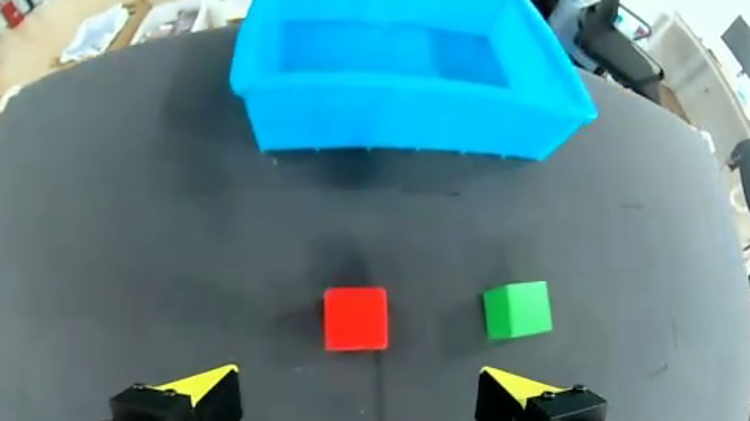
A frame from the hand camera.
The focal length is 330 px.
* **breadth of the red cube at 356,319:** 3 centimetres.
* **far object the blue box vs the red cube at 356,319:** The blue box.
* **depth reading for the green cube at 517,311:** 17 centimetres.
